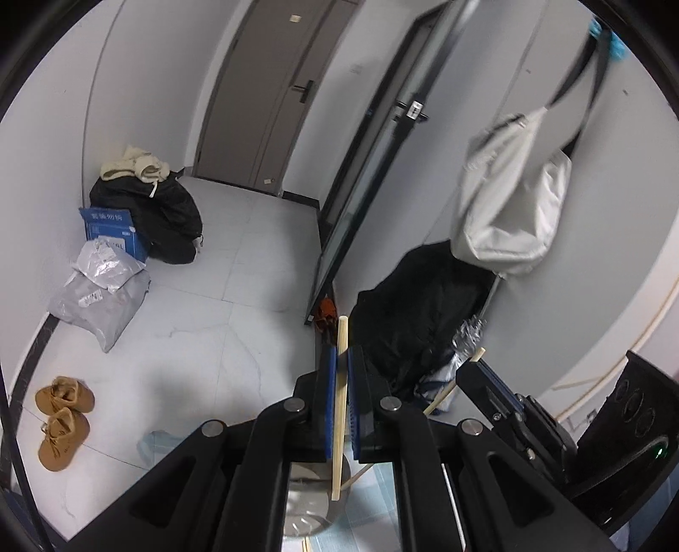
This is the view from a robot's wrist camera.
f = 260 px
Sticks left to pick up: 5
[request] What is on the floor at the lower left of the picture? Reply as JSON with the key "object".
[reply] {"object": "pair of tan shoes"}
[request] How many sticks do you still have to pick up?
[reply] 5 sticks
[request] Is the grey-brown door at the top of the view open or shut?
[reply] Shut
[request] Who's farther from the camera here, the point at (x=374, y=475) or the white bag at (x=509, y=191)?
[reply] Looks like the point at (x=374, y=475).
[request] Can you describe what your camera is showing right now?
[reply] I see my gripper holding a light wooden stick above a pale tiled floor, with bags, a pair of shoes and a door around the room.
